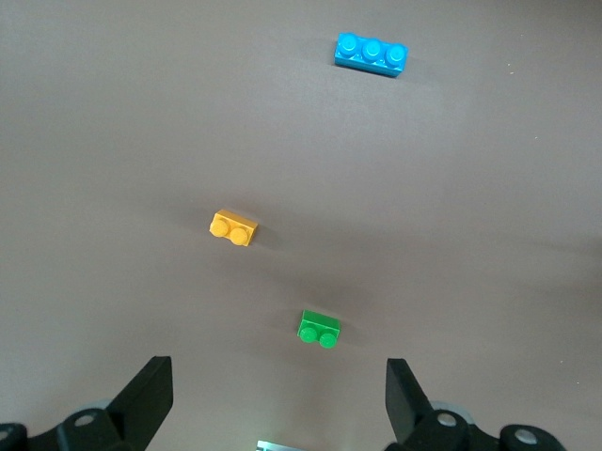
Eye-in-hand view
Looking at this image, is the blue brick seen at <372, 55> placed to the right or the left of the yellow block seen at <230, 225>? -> right
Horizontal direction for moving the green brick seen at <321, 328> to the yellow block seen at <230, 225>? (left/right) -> left
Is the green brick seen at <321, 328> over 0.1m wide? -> nope
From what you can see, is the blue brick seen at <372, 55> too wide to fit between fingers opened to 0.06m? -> nope
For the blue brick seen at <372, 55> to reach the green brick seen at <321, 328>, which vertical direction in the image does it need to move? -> down
